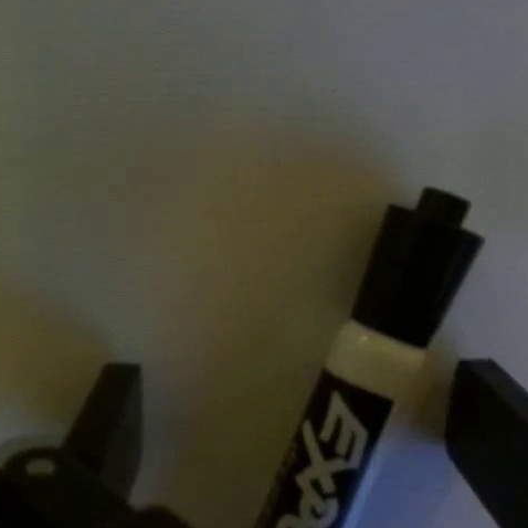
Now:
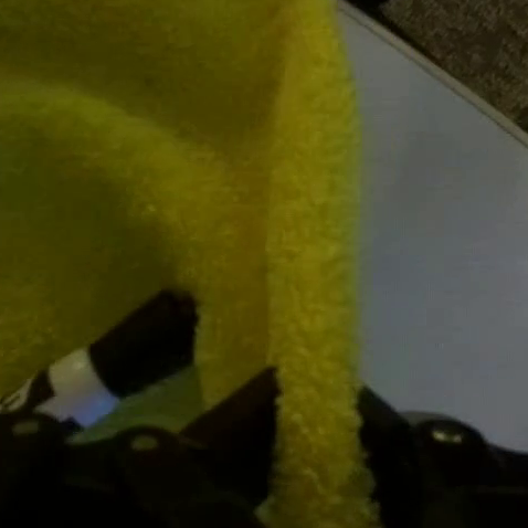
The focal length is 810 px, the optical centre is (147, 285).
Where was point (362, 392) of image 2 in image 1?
on the gripper
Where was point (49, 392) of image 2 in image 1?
moved
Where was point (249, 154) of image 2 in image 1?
out of view
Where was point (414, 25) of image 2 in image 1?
out of view
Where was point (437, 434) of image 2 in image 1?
on the gripper
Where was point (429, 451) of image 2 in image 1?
on the gripper
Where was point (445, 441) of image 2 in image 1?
on the gripper
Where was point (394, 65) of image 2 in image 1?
out of view
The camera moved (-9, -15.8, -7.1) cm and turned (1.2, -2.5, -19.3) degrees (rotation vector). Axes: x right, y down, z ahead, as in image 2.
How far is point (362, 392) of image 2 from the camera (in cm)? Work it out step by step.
Match in image 1: it moves with the camera, so can't triangulate
Depth ≈ 14.7 cm
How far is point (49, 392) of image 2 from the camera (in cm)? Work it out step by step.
Match in image 1: it moved, so can't triangulate
Depth ≈ 18.4 cm
